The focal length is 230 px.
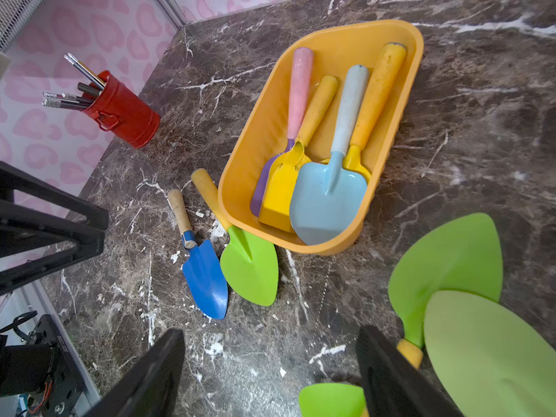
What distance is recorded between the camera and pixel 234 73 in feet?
1.494

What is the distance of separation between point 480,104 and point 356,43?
14.3cm

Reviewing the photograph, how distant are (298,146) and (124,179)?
414mm

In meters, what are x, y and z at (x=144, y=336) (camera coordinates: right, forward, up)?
(-0.190, 0.319, -0.169)

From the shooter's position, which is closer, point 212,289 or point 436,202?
point 436,202

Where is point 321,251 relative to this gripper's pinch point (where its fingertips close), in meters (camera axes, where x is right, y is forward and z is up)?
(0.040, 0.098, 0.018)

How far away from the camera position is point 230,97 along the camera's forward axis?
17.07 inches

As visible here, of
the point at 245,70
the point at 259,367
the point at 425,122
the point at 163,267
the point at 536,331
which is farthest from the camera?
the point at 245,70

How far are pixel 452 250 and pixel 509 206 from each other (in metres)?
0.064

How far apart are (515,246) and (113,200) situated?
612mm

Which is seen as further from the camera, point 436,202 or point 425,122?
point 425,122

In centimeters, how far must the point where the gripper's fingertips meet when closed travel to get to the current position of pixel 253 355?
18.3

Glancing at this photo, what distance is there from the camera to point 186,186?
397mm

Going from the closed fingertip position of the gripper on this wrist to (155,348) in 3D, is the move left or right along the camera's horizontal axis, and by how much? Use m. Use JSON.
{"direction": "left", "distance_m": 0.037}

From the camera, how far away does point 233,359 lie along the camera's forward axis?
0.256 meters

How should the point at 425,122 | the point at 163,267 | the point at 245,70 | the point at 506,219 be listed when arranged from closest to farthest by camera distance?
the point at 506,219, the point at 425,122, the point at 163,267, the point at 245,70

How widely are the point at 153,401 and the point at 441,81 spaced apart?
1.168ft

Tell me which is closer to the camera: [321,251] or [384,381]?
[384,381]

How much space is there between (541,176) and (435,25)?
212 mm

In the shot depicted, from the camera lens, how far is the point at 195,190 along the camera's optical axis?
38.3 centimetres

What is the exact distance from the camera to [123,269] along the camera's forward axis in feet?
1.273

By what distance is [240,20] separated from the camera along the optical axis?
52.4cm

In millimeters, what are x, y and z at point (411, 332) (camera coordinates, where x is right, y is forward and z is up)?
(108, 195, -93)

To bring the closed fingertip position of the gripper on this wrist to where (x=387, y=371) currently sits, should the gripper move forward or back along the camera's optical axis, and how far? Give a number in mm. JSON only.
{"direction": "back", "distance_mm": 20}

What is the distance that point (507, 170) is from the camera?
21.8cm

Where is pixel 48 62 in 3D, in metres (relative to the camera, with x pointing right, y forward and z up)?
(-0.520, 0.499, 0.308)

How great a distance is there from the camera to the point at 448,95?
0.264 meters
